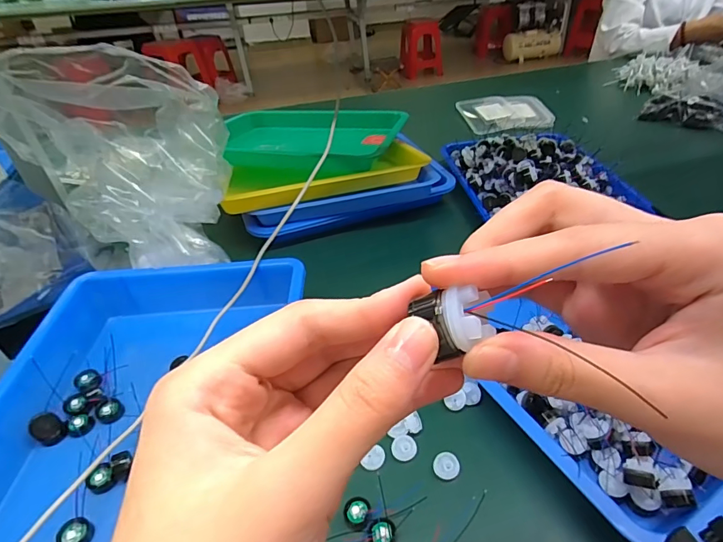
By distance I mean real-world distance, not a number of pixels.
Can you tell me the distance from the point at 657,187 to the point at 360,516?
3.390 ft

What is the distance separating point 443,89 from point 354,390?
147.5 cm

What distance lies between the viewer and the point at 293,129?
0.87m

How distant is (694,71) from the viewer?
1011mm

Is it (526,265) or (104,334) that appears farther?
(104,334)

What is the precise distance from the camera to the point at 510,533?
1.037 ft

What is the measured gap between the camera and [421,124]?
1.50 metres

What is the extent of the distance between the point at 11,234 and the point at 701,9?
1.83 m

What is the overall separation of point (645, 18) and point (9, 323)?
170.9 centimetres

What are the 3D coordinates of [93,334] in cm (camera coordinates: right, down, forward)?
(-28.9, 6.9, 50.2)

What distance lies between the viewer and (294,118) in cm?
85.8

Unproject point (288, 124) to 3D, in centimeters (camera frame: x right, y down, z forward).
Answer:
(-14.0, -28.6, 86.5)

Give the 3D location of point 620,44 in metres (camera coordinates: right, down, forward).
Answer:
(0.808, -0.706, 1.292)

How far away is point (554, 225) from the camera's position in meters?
0.14

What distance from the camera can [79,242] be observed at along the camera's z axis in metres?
0.52

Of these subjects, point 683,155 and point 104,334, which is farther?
point 683,155

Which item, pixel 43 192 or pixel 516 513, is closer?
pixel 516 513

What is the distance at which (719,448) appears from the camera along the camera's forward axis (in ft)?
0.36

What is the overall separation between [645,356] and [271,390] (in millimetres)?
114

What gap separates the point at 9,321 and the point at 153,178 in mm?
203

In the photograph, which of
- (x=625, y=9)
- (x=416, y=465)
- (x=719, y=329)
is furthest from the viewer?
(x=625, y=9)

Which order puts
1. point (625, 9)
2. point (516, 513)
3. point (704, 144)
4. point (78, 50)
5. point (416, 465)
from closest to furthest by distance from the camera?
1. point (516, 513)
2. point (416, 465)
3. point (78, 50)
4. point (704, 144)
5. point (625, 9)

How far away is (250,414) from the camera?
13.1cm
